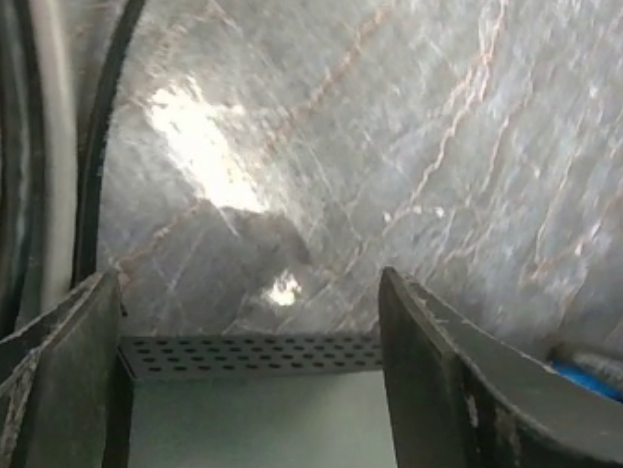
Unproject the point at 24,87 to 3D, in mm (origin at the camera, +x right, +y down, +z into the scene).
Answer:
(-54, -28, 133)

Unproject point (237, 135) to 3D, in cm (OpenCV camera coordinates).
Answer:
(-1.6, -2.1, 15.7)

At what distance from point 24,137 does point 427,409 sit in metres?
0.088

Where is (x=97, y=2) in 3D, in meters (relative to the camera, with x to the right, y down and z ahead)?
(-0.042, -0.046, 0.139)

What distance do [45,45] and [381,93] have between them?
0.253ft

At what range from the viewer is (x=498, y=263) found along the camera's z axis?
0.196 m

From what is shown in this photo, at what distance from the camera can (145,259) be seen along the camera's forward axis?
0.153 meters

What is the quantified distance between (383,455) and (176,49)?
0.106 meters

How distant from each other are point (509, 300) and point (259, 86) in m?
0.092

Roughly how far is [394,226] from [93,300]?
0.082 metres

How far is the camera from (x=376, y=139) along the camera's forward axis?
0.567 feet

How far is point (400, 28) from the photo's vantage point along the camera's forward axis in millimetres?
170

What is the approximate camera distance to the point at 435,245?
0.610ft

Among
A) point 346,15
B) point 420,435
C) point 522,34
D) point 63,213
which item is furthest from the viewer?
point 522,34

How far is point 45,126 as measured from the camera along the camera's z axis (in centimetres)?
13.5

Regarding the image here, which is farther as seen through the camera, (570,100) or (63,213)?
(570,100)

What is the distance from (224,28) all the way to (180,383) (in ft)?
0.249

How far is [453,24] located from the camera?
176 mm

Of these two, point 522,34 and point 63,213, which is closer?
point 63,213

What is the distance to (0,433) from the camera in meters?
0.078

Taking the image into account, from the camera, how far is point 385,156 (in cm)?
17.5

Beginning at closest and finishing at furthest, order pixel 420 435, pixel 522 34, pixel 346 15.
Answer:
pixel 420 435, pixel 346 15, pixel 522 34

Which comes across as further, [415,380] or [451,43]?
[451,43]
